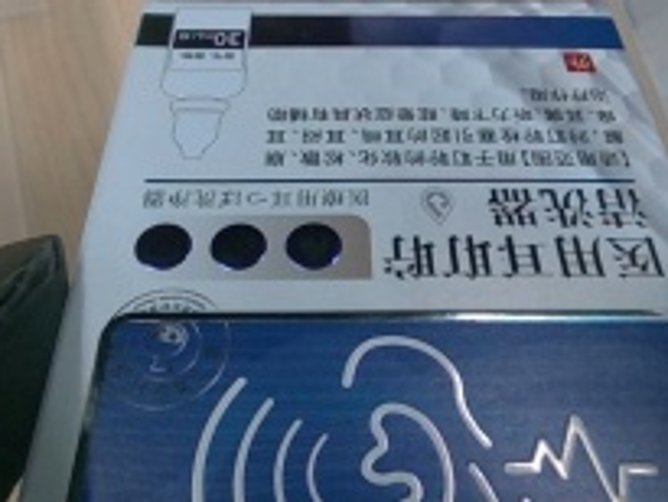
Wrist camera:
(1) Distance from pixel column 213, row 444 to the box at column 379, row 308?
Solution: 2.4 centimeters
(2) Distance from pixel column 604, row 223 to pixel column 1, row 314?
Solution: 7.0 centimeters
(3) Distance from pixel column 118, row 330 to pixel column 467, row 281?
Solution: 4.1 centimeters
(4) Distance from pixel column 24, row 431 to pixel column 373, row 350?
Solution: 3.8 centimeters
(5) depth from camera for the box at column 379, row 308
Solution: I'd estimate 8.2 centimeters.
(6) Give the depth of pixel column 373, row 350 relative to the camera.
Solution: The depth is 8.0 centimeters.
